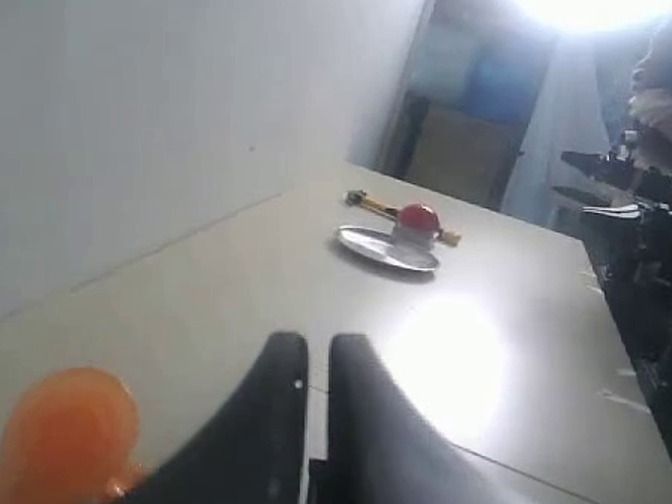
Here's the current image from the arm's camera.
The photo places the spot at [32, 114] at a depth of 0.6 m.
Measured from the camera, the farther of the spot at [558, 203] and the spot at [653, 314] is the spot at [558, 203].
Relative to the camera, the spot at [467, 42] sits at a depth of 2.8 m.
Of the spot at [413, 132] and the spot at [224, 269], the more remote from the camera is the spot at [413, 132].
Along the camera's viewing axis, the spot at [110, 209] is 0.8 m out.
